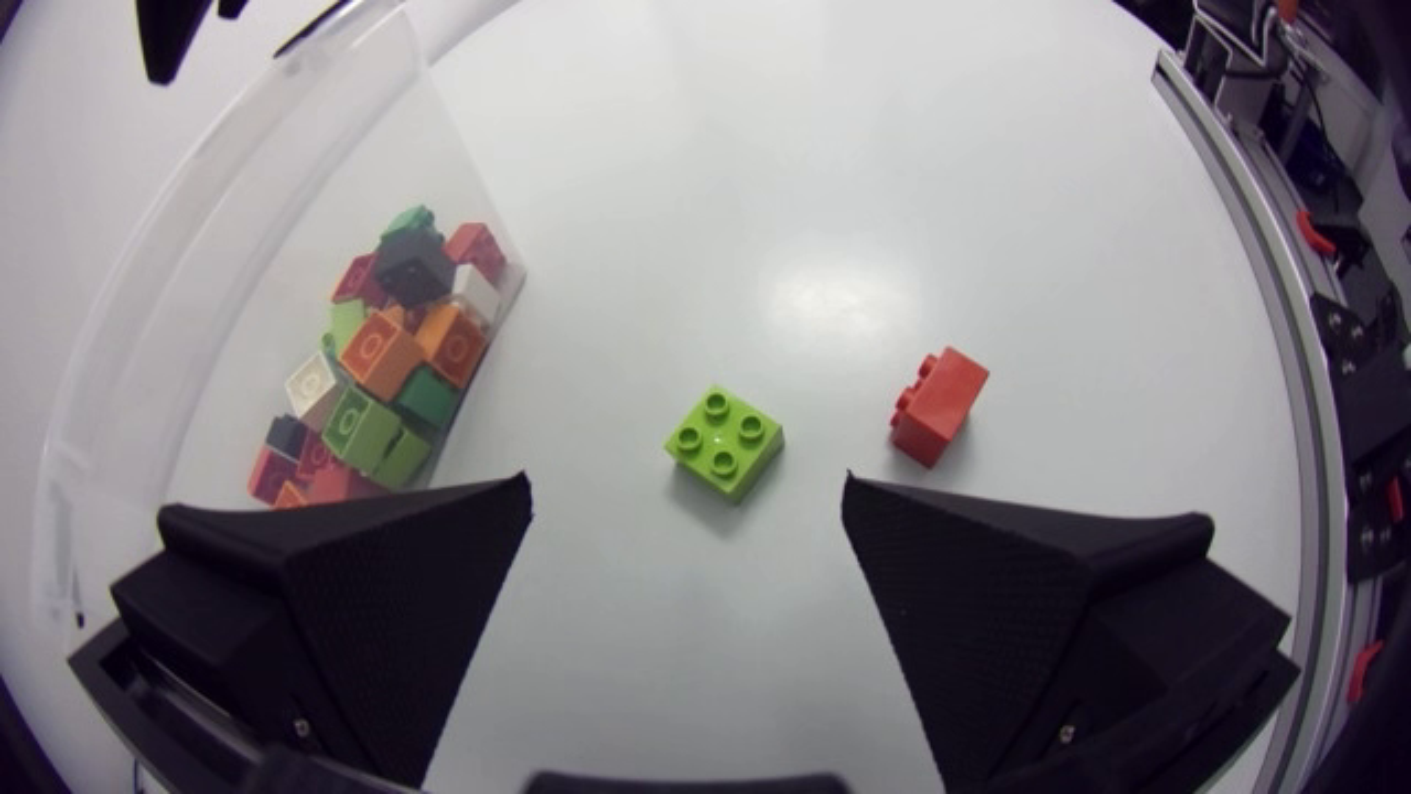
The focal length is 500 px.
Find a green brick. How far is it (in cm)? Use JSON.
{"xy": [728, 442], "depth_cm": 17.6}
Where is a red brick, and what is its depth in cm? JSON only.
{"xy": [940, 406], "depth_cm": 15.0}
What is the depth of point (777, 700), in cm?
14.3
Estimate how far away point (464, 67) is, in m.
0.517
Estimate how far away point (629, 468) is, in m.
0.201
